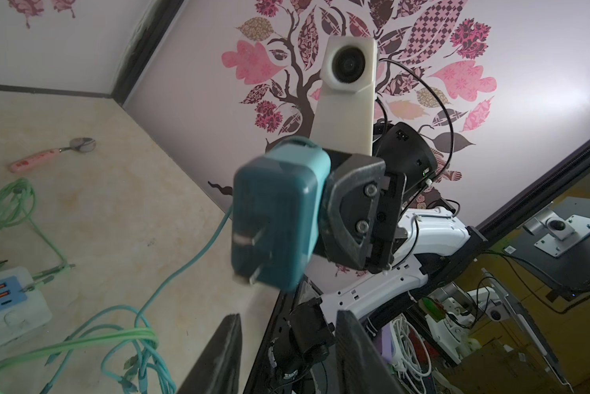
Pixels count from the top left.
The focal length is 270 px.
Ignoring sideways offset, the white power strip at pixel [17, 317] is ahead of the fingertips along the tool axis by 135 millimetres.
For alignment with the white power strip at pixel [17, 317], the direction of travel is left.
